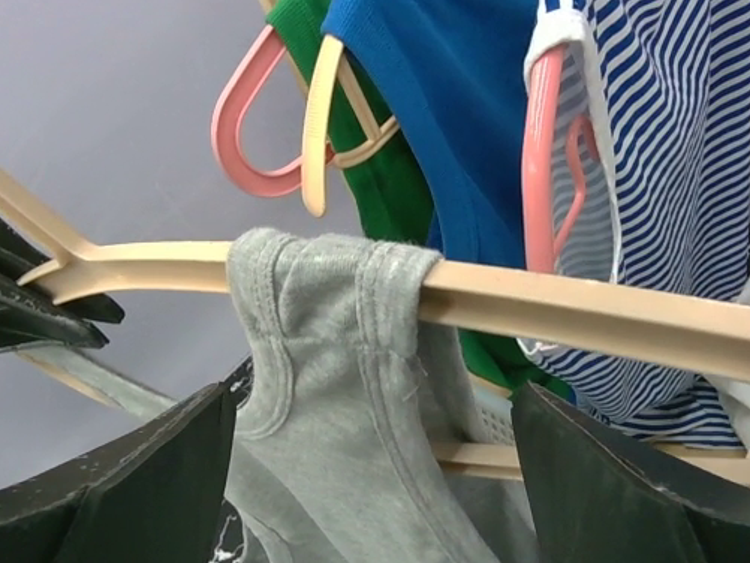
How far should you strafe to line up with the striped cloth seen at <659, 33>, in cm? Right by 13.2 cm
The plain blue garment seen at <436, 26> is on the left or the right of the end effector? Right
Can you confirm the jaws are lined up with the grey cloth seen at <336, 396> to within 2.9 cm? Yes
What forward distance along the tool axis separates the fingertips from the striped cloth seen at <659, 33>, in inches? Around 7.4 in
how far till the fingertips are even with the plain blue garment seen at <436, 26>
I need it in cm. Around 25.5 cm
